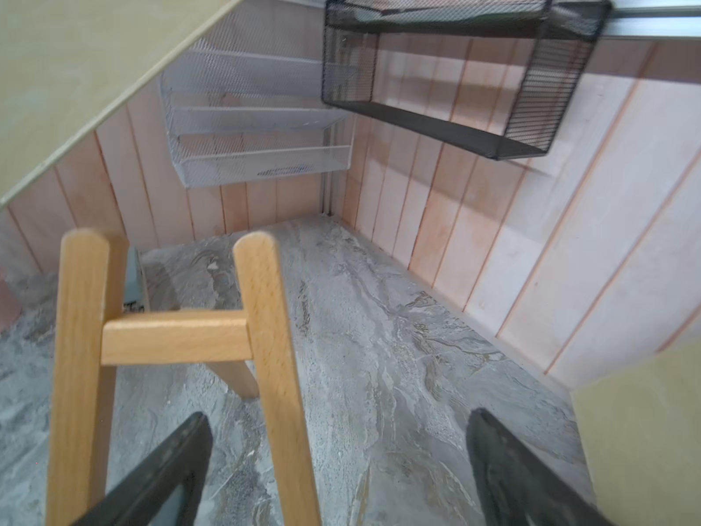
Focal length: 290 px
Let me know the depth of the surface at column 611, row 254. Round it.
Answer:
36 centimeters.
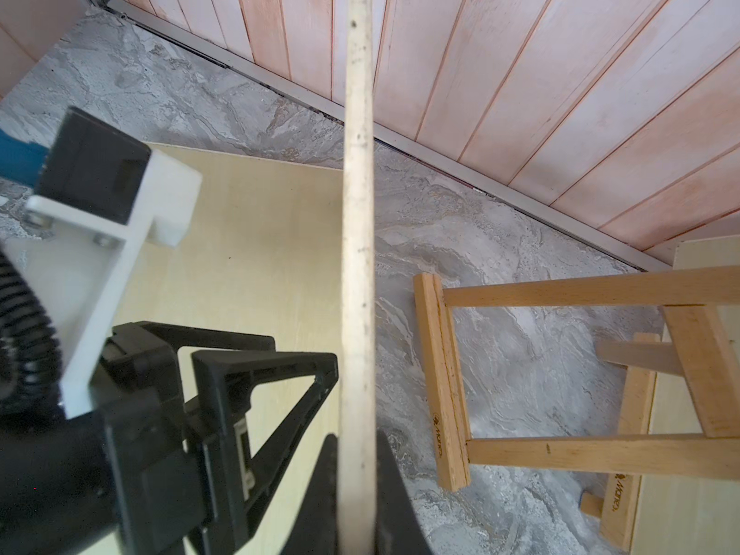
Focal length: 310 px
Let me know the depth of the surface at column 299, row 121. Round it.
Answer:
44 centimeters.
